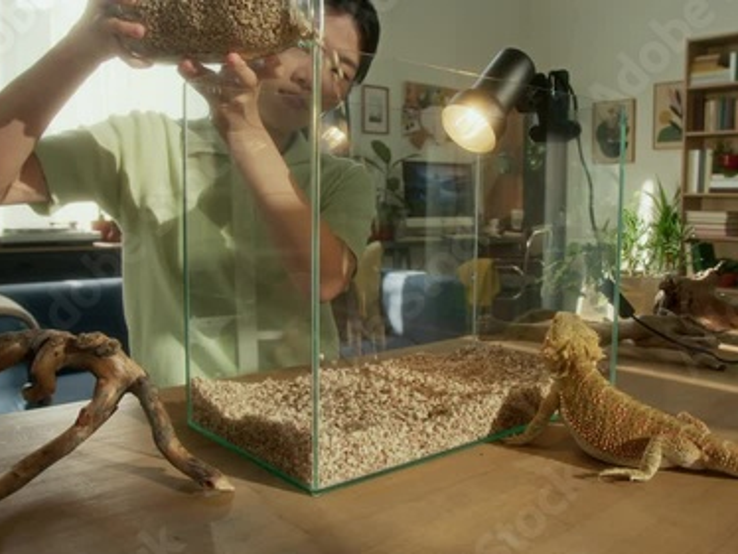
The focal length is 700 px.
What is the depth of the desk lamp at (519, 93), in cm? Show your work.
Edge pixels: (443, 108), (577, 108)
Real span ≈ 17.1 cm
Span in pixels = 577 - 443 = 134 px
Distance from the camera = focal length * real span / span in pixels = 700 * 17.1 / 134 = 89.3 cm
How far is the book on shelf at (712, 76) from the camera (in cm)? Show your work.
Edge pixels: (690, 78), (730, 75)
Real span ≈ 23.7 cm
Span in pixels = sqrt((730 - 690)^2 + (78 - 75)^2) = 40 px
Distance from the camera = focal length * real span / span in pixels = 700 * 23.7 / 40 = 414.8 cm
